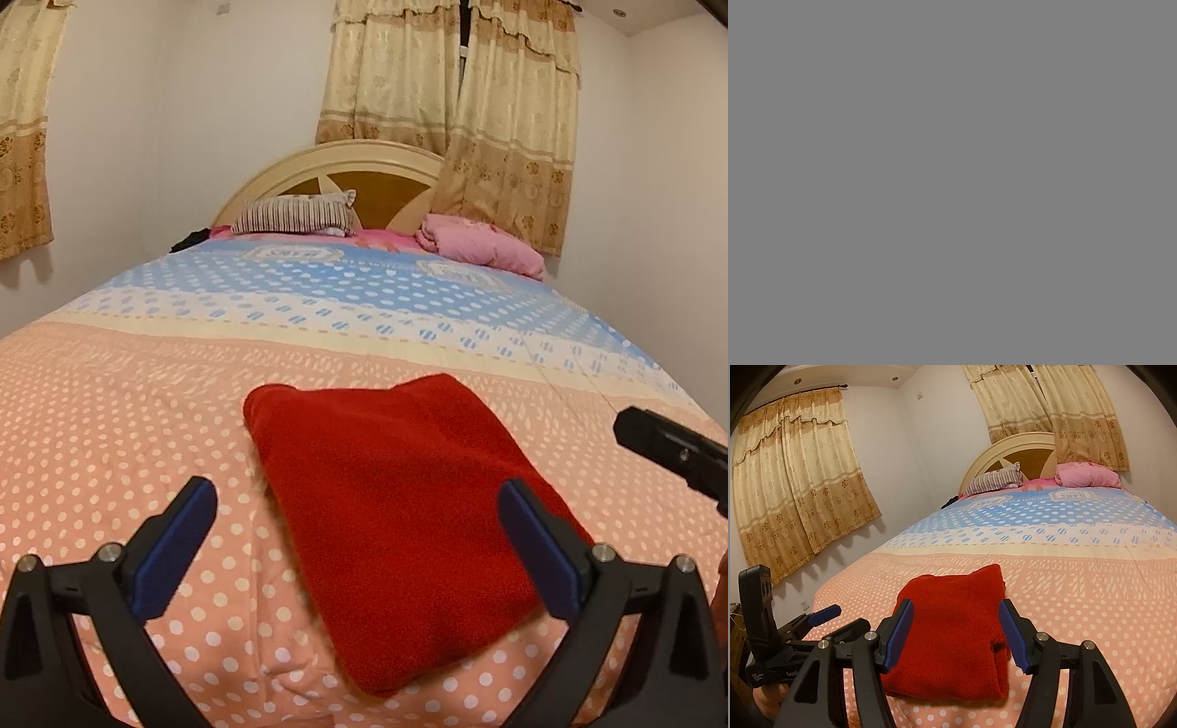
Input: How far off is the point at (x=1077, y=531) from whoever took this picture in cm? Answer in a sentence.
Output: The point at (x=1077, y=531) appears at a camera distance of 43.1 centimeters.
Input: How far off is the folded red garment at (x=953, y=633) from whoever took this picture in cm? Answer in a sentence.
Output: The folded red garment at (x=953, y=633) appears at a camera distance of 20.0 centimeters.
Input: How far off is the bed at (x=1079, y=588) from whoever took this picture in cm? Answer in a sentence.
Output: The bed at (x=1079, y=588) appears at a camera distance of 26.2 centimeters.
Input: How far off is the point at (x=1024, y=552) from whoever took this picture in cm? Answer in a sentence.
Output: The point at (x=1024, y=552) appears at a camera distance of 44.0 centimeters.
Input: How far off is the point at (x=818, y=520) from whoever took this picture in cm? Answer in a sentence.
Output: The point at (x=818, y=520) appears at a camera distance of 117.1 centimeters.
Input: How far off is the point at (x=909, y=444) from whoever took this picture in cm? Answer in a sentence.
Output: The point at (x=909, y=444) appears at a camera distance of 200.0 centimeters.
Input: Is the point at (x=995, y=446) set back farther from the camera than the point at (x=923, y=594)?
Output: yep
